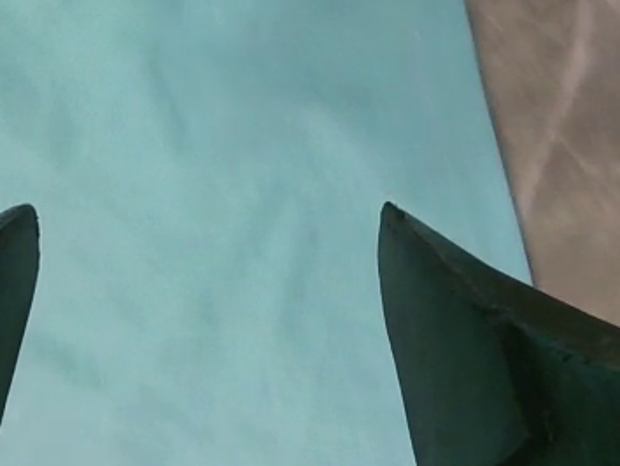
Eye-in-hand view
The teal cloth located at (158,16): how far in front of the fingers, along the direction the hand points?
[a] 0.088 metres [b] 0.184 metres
a

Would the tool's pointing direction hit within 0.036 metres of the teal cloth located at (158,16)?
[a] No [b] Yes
b

